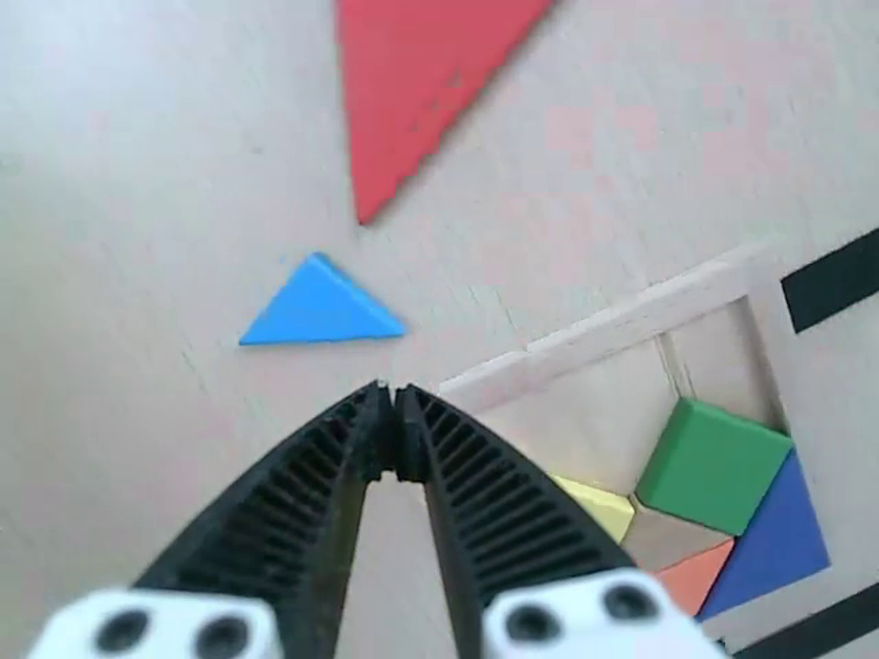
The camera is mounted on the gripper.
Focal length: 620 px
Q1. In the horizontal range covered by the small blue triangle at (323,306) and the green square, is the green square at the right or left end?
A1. right

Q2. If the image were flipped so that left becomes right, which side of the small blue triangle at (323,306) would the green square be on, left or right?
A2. left

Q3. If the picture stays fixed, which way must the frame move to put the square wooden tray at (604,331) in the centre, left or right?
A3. right

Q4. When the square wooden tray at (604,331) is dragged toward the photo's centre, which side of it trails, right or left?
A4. right

